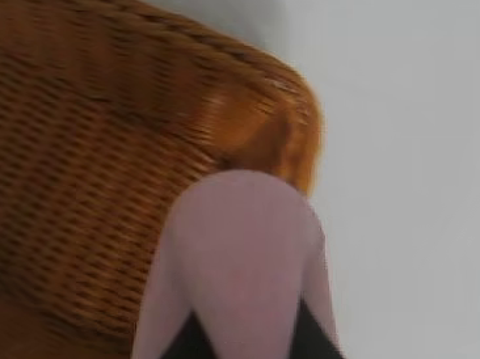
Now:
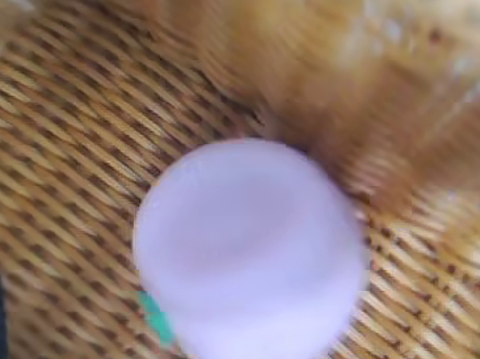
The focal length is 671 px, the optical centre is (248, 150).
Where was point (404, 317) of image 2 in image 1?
[133, 158]
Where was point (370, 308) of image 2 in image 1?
[112, 157]
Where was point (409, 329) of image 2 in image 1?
[137, 164]
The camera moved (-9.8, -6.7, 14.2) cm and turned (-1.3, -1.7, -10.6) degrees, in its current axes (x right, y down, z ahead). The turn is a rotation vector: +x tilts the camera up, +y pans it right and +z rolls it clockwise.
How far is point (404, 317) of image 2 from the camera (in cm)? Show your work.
Same point in image 1: (133, 158)
Lens distortion: small
Corrected for the turn = (133, 158) rotated by (1.3, 1.7, 10.6) degrees = (155, 123)
Disparity in x = 155 - 404 = -249 px
Pixels from centre = 155 - 248 = -93 px
Depth = (focal length · move right - pixels from centre · move ahead) / disparity = (671 · (-9.8) - (-93) · 14.2) / (-249) = (-6575.8 - (-1320.6)) / (-249) = -5255.2 / (-249) = 21.1 cm
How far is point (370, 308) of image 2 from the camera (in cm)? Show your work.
Same point in image 1: (112, 157)
Lens distortion: small
Corrected for the turn = (112, 157) rotated by (1.3, 1.7, 10.6) degrees = (135, 119)
Disparity in x = 135 - 370 = -235 px
Pixels from centre = 135 - 248 = -113 px
Depth = (focal length · move right - pixels from centre · move ahead) / disparity = (671 · (-9.8) - (-113) · 14.2) / (-235) = (-6575.8 - (-1604.6)) / (-235) = -4971.2 / (-235) = 21.2 cm
